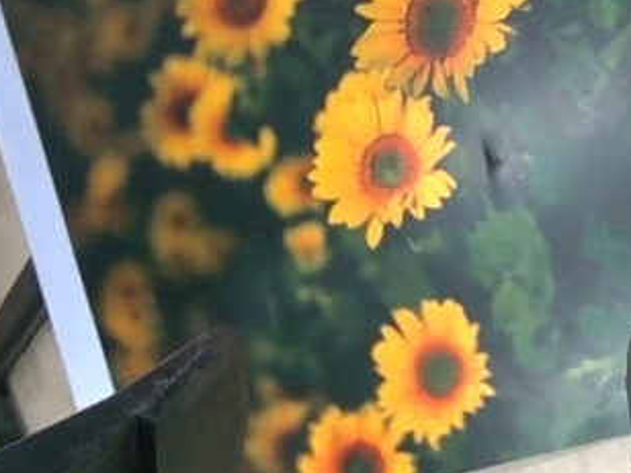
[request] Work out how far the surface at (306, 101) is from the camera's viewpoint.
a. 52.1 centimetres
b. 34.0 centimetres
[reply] b
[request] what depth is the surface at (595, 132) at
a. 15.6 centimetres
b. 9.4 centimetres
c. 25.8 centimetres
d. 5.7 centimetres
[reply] c
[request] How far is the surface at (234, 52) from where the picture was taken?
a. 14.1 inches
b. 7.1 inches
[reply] a
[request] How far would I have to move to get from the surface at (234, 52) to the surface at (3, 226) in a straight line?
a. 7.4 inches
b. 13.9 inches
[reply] b
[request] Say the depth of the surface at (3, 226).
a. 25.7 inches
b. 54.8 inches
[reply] a
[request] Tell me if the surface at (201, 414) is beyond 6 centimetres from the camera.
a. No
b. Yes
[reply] b
